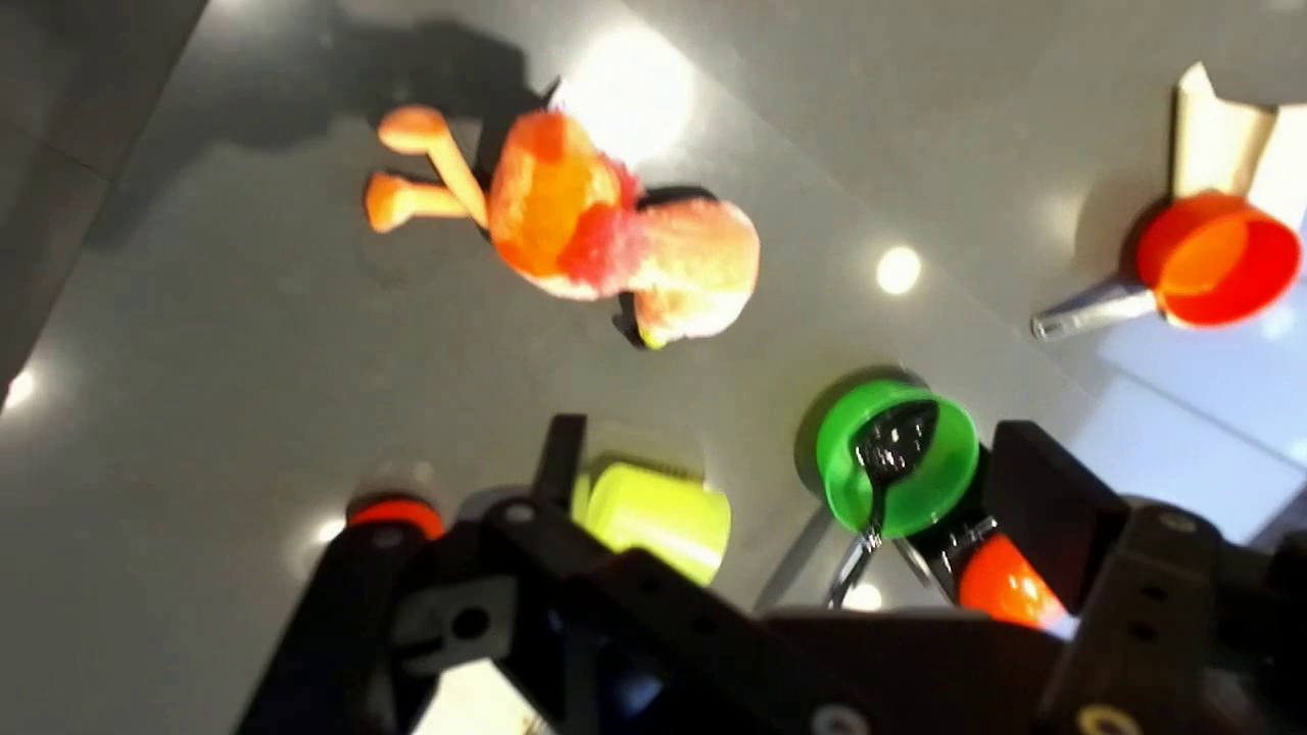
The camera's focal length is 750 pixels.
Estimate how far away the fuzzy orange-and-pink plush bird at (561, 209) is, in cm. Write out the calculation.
Physical span: about 22.7 cm
Edge pixels: (379, 133), (751, 290)
Span in pixels = sqrt((751 - 379)^2 + (290 - 133)^2) = 404 px
Depth = focal length * physical span / span in pixels = 750 * 22.7 / 404 = 42.1 cm
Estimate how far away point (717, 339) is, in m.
0.524
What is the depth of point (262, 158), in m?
0.414
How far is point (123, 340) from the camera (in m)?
0.435
